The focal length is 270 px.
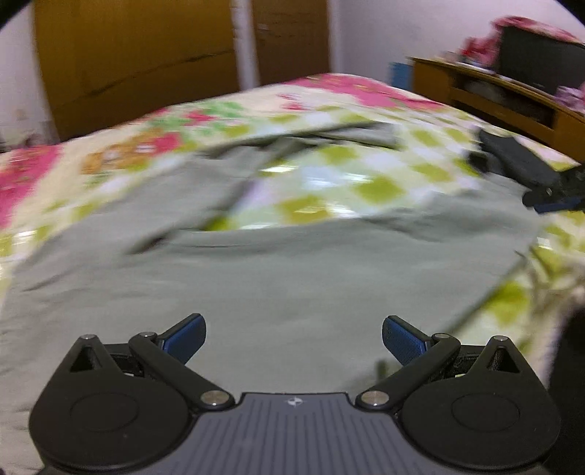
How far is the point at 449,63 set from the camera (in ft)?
3.62

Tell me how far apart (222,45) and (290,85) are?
1.29 meters

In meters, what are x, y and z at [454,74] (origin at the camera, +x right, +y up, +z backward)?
(0.880, 0.983, -1.071)

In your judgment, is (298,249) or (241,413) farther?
(298,249)

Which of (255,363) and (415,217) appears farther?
(415,217)

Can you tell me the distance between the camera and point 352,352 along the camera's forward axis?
7.60 inches

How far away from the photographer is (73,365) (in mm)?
63

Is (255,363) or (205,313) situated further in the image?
(205,313)

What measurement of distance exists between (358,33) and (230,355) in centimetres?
315.9

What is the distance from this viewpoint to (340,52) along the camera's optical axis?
100.10 inches

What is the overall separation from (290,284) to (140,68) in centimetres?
229.1

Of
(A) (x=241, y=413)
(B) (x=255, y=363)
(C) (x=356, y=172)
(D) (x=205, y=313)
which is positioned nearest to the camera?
(A) (x=241, y=413)

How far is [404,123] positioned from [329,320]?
51.6 cm

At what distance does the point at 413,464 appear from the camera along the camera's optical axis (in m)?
0.04

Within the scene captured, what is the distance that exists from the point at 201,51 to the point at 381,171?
7.066 ft

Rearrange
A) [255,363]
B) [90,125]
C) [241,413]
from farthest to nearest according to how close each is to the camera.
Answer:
[90,125] → [255,363] → [241,413]

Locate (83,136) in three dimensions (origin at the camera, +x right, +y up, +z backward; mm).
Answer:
(-1740, 967, -1599)

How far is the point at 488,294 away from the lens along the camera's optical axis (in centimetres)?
20.9

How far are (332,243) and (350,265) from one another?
0.04 meters

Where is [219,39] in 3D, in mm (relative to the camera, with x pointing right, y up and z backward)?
(-613, 1734, -1654)

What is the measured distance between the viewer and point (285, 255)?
27.2 centimetres

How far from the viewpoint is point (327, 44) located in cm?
247.9

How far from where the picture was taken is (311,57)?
99.18 inches
